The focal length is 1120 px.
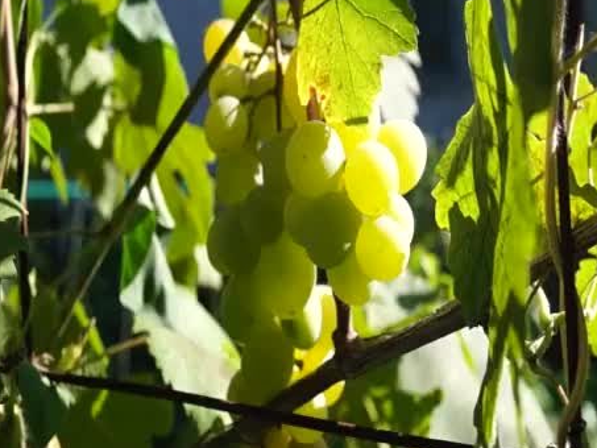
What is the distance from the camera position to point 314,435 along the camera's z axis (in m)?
0.53

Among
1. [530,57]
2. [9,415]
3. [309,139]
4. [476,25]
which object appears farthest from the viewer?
[9,415]

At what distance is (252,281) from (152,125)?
0.35 metres

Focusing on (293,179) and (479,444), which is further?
(293,179)

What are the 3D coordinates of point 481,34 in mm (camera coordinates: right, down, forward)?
(60, -62, 365)

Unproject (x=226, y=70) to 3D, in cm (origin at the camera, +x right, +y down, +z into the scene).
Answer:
(-4, -8, 55)

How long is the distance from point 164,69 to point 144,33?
29mm

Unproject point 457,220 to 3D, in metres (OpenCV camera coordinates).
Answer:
(0.05, 0.00, 0.38)

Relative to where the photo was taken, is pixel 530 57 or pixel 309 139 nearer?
pixel 530 57

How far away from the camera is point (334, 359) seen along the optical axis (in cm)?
48

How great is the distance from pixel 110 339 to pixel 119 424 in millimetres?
978

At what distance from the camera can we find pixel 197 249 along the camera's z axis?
871 mm

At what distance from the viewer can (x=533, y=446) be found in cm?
62

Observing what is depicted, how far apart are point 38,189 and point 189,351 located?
50 centimetres

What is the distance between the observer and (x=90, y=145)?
3.03 feet

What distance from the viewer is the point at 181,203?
33.7 inches

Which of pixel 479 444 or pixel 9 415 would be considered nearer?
pixel 479 444

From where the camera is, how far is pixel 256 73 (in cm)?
55

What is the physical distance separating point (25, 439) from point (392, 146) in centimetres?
24

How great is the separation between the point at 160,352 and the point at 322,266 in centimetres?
22

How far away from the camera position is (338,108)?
0.44 metres

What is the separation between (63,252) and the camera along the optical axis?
3.56 m

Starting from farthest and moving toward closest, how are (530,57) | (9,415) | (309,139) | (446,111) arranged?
(446,111) → (9,415) → (309,139) → (530,57)
